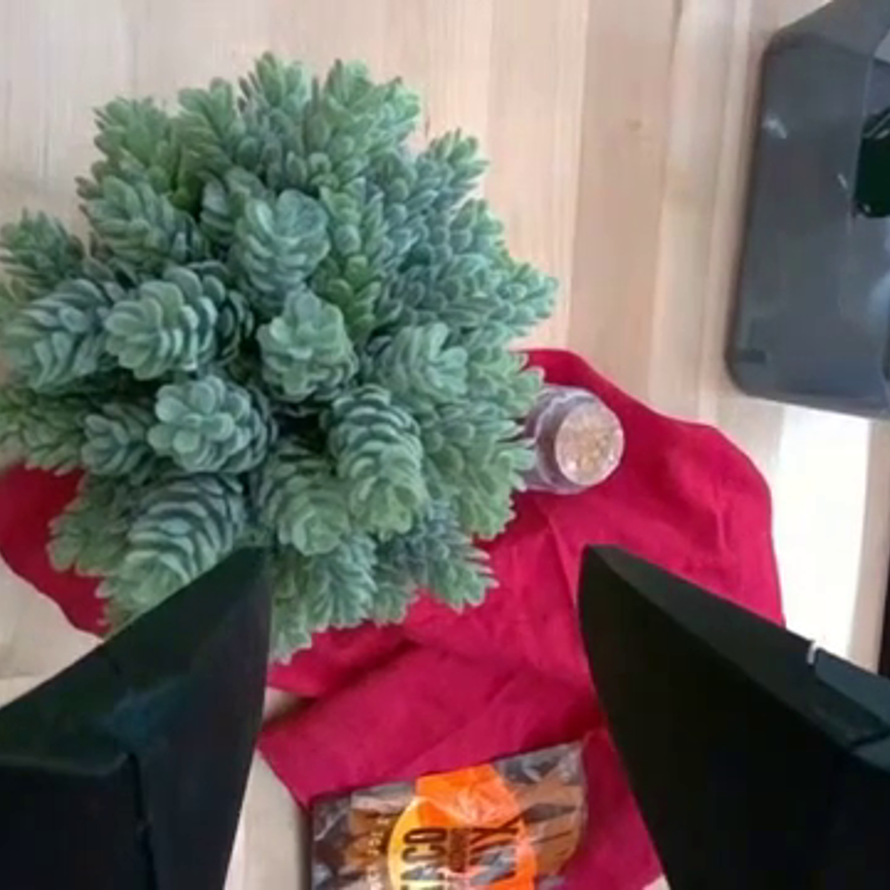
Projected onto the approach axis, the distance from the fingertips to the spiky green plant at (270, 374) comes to seven centimetres.
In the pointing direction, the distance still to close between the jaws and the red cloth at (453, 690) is seventeen centimetres.
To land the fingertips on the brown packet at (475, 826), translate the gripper four centimetres to the right, twenty-one centimetres down and sixteen centimetres forward.
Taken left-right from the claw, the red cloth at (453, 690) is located three centimetres to the right.
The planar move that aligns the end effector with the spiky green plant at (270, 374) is three centimetres to the left and one centimetre up.
